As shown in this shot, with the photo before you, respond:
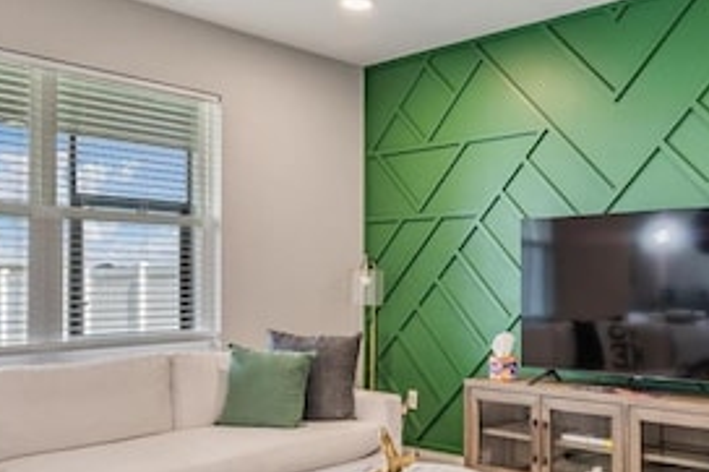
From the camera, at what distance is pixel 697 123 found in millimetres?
3406

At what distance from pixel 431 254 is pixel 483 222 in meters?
0.47

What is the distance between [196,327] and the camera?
446 centimetres

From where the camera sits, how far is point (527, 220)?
3.84 m

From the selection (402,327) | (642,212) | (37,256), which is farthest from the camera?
(402,327)

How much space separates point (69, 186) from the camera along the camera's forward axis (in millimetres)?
4137

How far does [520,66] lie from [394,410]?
2066mm

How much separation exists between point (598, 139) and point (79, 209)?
8.79 feet

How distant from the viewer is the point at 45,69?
4.06m

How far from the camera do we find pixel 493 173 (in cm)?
435

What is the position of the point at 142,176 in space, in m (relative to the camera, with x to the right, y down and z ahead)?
(-1.09, -0.30, 4.36)

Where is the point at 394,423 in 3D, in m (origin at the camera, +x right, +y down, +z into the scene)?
(0.22, 0.96, 3.76)

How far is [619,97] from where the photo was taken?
3751 mm

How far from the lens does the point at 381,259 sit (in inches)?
199

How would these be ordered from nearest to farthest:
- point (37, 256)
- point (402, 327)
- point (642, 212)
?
1. point (642, 212)
2. point (37, 256)
3. point (402, 327)

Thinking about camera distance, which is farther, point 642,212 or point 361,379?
point 361,379

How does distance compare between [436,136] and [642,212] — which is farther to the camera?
[436,136]

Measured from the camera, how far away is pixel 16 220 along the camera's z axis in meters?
3.97

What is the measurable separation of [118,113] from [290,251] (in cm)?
121

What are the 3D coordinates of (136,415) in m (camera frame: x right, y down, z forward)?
(-0.93, 0.82, 3.53)

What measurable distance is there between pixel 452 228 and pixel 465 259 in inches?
8.6

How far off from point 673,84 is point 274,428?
2528 millimetres
